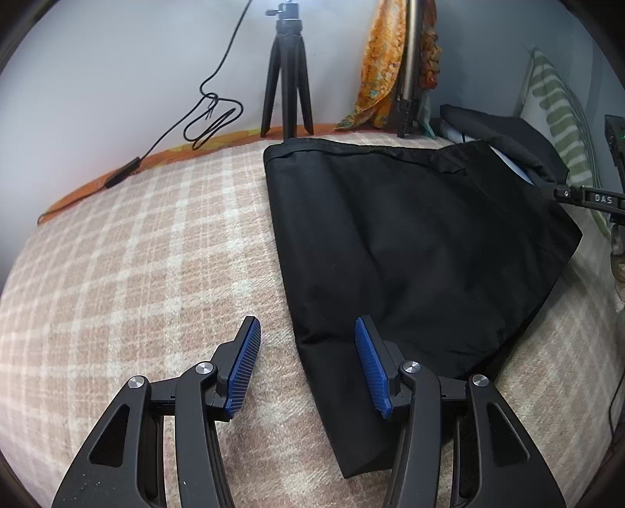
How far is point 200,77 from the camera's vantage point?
21.3 cm

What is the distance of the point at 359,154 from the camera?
0.20m

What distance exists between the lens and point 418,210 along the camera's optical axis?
16.3cm

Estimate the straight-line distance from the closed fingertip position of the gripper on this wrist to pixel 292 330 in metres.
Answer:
0.01

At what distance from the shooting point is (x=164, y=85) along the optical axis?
0.20m

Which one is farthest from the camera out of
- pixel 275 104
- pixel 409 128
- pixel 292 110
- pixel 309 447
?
pixel 409 128

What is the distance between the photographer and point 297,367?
0.359 feet

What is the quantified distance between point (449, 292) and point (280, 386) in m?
0.11

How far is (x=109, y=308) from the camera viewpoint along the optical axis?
4.79 inches

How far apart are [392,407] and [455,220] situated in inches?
6.05

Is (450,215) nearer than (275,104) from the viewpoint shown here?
Yes

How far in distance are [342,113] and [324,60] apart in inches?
3.91

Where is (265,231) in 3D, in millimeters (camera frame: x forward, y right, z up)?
(171, -31, 21)

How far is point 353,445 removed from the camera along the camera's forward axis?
0.263ft

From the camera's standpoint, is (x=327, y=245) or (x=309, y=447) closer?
(x=309, y=447)

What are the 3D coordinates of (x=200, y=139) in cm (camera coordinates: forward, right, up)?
(26.7, -14.2, 15.9)

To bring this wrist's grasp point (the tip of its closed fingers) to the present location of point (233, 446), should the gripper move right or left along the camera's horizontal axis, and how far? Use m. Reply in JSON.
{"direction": "left", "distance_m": 0.034}

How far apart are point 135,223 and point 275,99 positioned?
22.7 centimetres

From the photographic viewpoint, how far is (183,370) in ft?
0.34

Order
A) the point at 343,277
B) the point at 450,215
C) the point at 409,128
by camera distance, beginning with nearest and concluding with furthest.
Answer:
the point at 343,277, the point at 450,215, the point at 409,128

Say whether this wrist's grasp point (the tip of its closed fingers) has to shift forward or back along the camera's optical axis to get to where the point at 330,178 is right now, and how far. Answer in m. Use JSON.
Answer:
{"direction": "forward", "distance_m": 0.044}

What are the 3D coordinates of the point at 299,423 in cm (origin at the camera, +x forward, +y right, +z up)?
(9.0, -0.4, -7.4)

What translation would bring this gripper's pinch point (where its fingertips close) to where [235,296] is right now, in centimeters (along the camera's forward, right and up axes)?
(0.5, -4.2, 1.4)

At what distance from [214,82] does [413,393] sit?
1.131 ft

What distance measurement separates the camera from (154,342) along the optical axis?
0.11 metres

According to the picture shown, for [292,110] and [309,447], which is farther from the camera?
[292,110]

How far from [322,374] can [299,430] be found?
1.15 inches
